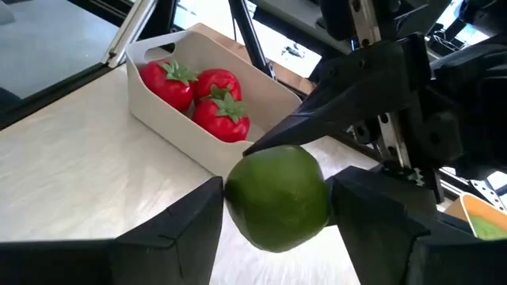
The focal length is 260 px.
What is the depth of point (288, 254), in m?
0.28
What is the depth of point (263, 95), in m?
0.37
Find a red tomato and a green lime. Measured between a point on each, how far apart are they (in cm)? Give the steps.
Red tomato: pixel (166, 76), depth ≈ 30.1 cm
Green lime: pixel (277, 189), depth ≈ 9.2 cm
Offset across the image ≈ 14.8 cm
Depth offset = 30.1 − 9.2 = 20.9 cm
Straight-line distance = √(offset across the image² + depth offset²) = √(14.8² + 20.9²) = 25.6 cm
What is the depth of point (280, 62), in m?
0.64
